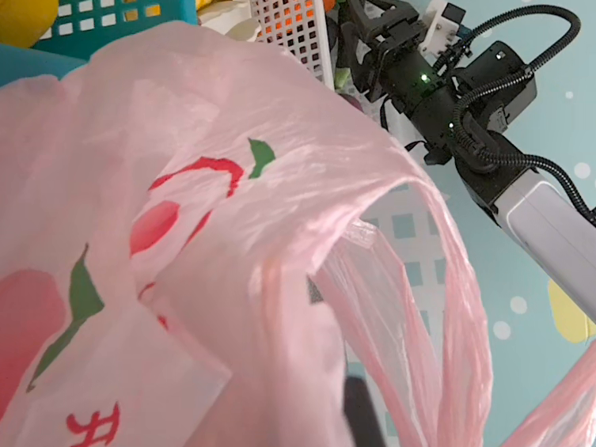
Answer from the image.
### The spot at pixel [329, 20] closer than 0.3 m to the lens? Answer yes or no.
no

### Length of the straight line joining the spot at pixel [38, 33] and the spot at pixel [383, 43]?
roughly 0.388 m

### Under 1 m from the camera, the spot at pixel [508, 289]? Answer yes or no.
yes

